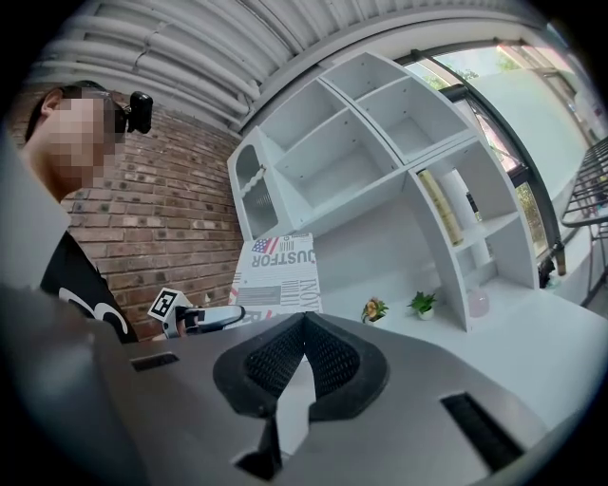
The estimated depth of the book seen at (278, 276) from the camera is 26.8 cm.
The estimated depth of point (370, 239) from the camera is 63.3 cm.
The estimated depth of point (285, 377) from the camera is 7.7 cm.
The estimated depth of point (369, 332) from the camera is 7.5 cm.
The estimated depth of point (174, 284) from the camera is 42.7 cm.
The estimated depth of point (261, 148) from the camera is 56.7 cm.
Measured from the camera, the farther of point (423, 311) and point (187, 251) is point (187, 251).
